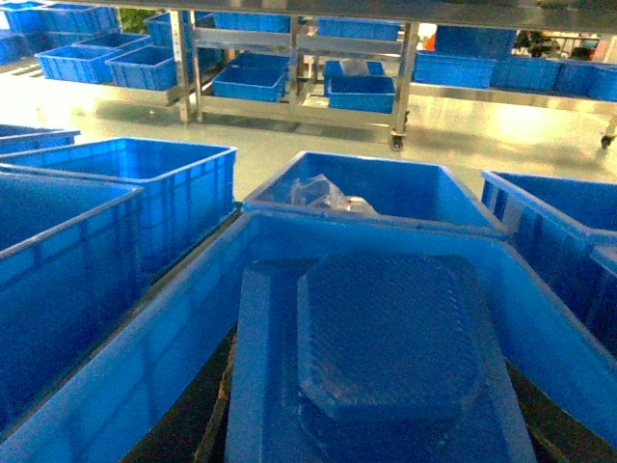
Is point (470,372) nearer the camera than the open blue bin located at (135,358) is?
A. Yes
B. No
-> A
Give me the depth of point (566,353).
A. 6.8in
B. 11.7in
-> B
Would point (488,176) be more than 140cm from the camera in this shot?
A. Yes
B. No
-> B
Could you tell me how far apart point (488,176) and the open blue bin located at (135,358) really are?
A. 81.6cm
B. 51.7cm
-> A
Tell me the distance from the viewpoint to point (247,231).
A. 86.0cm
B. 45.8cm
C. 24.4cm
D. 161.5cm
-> B
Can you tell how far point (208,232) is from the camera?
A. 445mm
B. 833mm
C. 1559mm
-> B
